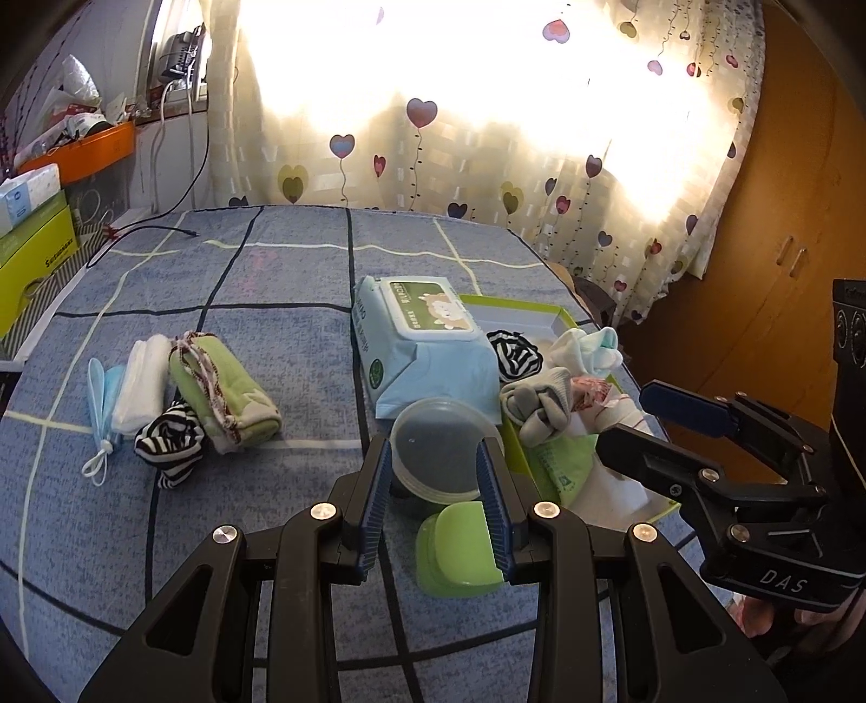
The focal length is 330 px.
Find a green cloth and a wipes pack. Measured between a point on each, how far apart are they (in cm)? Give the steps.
Green cloth: at (254, 418), depth: about 20.1 cm
Wipes pack: at (422, 345), depth: about 22.9 cm
Offset in the image plane: about 12.4 cm
Depth offset = 22.9 - 20.1 = 2.8 cm
Straight-line distance = sqrt(offset in the image plane^2 + depth offset^2) = sqrt(12.4^2 + 2.8^2) = 12.7 cm
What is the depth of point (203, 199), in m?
0.472
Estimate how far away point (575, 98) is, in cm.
53.1
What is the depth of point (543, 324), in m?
0.412
